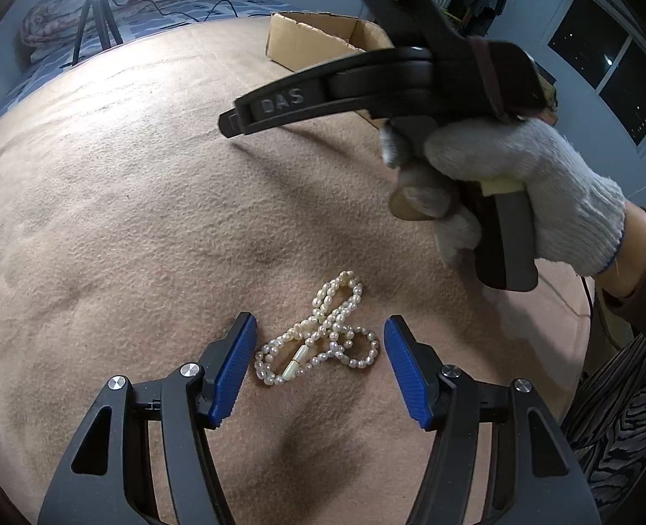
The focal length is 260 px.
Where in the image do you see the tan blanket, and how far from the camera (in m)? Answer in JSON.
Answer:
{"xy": [126, 218], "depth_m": 0.125}

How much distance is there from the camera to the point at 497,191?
0.100 m

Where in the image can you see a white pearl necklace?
[320,335]

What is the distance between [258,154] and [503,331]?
0.217 meters

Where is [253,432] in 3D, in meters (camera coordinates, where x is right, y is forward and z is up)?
(-0.031, 0.098, -0.077)

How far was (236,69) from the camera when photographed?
226 mm

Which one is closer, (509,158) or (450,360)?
(509,158)

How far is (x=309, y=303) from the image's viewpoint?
0.132 metres

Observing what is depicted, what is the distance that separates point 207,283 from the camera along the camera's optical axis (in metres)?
0.123

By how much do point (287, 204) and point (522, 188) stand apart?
0.129 m

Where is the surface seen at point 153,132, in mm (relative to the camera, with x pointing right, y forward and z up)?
(-134, 159, 102)

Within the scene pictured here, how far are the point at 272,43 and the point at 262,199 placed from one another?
230 millimetres

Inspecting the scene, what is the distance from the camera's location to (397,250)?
16.0cm

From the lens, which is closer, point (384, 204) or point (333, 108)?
point (333, 108)

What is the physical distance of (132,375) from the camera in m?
0.093

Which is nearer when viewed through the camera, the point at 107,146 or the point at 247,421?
the point at 247,421

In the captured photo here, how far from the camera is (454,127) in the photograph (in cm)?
7.8

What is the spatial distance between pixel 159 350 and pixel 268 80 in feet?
0.855

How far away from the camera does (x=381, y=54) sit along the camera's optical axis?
0.060m
